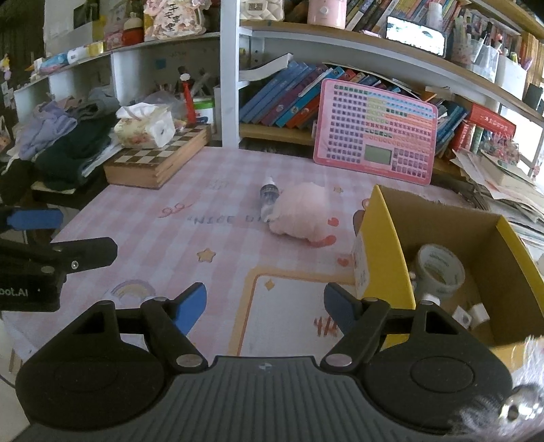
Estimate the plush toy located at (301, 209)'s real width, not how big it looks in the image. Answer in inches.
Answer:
About 3.0 inches.
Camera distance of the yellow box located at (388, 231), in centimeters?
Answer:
About 23.0 centimeters.
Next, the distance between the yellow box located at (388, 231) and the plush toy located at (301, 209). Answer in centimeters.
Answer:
About 13.2 centimeters.
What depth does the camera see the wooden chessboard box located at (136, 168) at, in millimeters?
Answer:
About 454 millimeters.
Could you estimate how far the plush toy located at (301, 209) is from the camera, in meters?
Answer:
About 0.337 meters.
